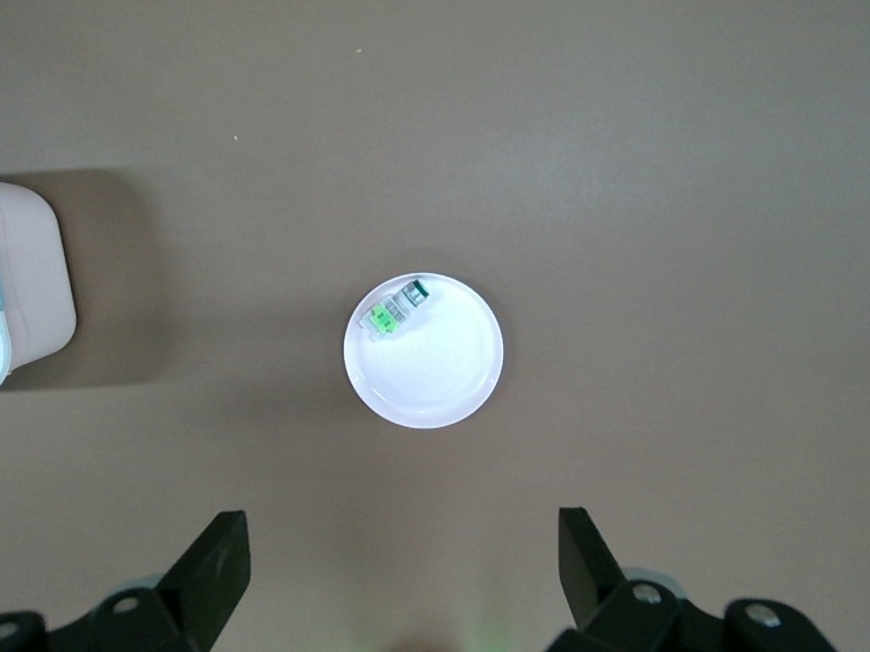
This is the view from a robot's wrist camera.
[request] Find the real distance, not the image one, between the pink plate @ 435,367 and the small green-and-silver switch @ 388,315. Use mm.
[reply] My estimate is 88 millimetres.
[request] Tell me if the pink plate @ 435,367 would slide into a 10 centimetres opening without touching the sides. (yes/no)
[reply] no
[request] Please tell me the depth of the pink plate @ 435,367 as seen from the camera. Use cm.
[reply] I'd estimate 62.5 centimetres.
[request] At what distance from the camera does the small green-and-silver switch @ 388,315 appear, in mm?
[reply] Roughly 590 millimetres.
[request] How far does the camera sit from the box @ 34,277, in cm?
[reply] The box @ 34,277 sits about 54.9 centimetres away.
